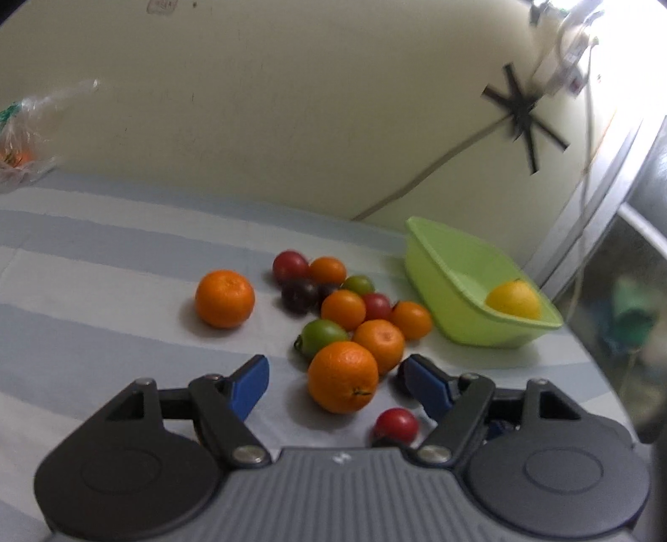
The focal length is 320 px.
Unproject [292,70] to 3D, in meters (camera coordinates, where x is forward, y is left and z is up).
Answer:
(0.307, 0.049, 0.231)

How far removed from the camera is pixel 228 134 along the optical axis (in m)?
0.338

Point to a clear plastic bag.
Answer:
(18, 129)

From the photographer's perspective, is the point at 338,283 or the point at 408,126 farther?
the point at 408,126

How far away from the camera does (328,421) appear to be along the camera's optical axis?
0.172m

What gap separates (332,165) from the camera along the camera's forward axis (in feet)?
1.298

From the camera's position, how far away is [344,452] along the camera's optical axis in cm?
5.9

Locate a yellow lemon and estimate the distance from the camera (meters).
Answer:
[513,300], 0.282 meters

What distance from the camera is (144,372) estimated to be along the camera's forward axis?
0.152m

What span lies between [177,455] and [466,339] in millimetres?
275

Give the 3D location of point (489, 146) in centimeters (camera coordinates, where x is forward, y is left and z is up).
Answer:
(41.9, -23.9, 19.6)

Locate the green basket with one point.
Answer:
(452, 260)

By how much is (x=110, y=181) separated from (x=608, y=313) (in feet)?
2.911

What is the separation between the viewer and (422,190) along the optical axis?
44.8cm

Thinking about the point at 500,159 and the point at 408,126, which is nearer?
the point at 408,126

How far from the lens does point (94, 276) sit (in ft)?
0.615

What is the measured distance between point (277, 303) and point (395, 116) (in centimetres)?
28.6

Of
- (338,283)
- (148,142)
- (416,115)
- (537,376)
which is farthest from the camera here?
(416,115)

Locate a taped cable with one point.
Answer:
(524, 112)

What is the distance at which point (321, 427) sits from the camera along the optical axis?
0.550ft

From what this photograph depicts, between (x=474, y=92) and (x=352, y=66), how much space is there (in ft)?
0.592
